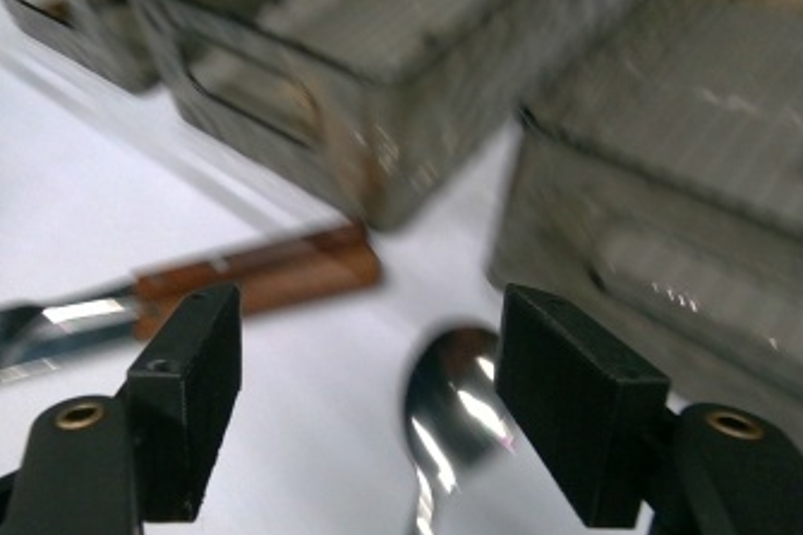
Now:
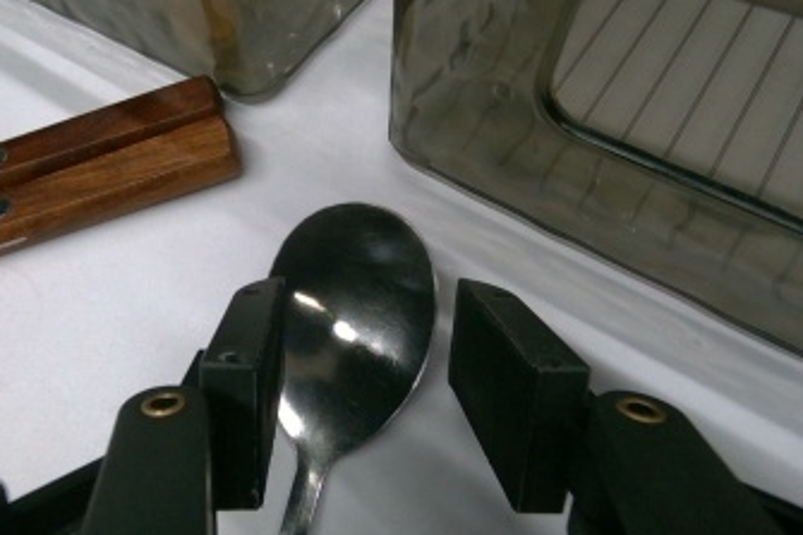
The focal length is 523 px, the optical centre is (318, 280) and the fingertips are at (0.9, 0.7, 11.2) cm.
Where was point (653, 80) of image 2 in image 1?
[659, 256]
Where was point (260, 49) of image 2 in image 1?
[397, 202]
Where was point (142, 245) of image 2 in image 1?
[313, 329]
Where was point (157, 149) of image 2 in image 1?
[326, 265]
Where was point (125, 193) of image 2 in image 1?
[305, 292]
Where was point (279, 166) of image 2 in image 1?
[406, 283]
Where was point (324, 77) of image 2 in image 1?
[436, 220]
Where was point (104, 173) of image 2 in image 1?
[291, 279]
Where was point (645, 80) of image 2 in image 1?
[654, 254]
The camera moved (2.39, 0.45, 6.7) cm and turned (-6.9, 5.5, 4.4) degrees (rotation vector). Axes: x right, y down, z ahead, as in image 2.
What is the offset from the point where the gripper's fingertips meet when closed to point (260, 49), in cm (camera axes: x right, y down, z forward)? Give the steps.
Match in image 1: (397, 202)
Lens distortion: small
Without the rotation = (397, 202) rotated by (6.9, -5.5, -4.4) degrees = (339, 133)
Disparity in y = 133 - 49 = 84 px
Pixels from centre = 133 - 280 = -147 px
Depth = (focal length * move down - pixels from centre * move ahead) / disparity = (523 * 0.45 - (-147) * 6.7) / 84 = (235.35 - (-984.9)) / 84 = 1220.25 / 84 = 14.5 cm
Right of the camera = (x - centre x) * depth / focal length = (260 - 318) * 14.5 / 523 = -1.6 cm
Down from the camera = (y - centre y) * depth / focal length = (49 - 280) * 14.5 / 523 = -6.4 cm
From the fingertips = (right, down, depth) - fingertips = (-1.6, -6.4, 14.5) - (0.9, 0.7, 11.2) = (-2.5, -7.1, 3.3) cm
Would closing now pinch that exact spot? no
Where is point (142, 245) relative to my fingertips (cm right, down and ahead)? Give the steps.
Match in image 1: (313, 329)
Lens distortion: small
Without the rotation = (313, 329) rotated by (6.9, -5.5, -4.4) degrees = (264, 268)
Disparity in x = 264 - 142 = 122 px
Pixels from centre = 264 - 318 = -54 px
Depth = (focal length * move right - pixels from centre * move ahead) / disparity = (523 * 2.39 - (-54) * 6.7) / 122 = (1249.97 - (-361.8)) / 122 = 1611.77 / 122 = 13.2 cm
Right of the camera = (x - centre x) * depth / focal length = (142 - 318) * 13.2 / 523 = -4.4 cm
Down from the camera = (y - centre y) * depth / focal length = (245 - 280) * 13.2 / 523 = -0.9 cm
From the fingertips = (right, down, depth) - fingertips = (-4.4, -0.9, 13.2) - (0.9, 0.7, 11.2) = (-5.3, -1.6, 2.0) cm
Would closing now pinch that exact spot? no
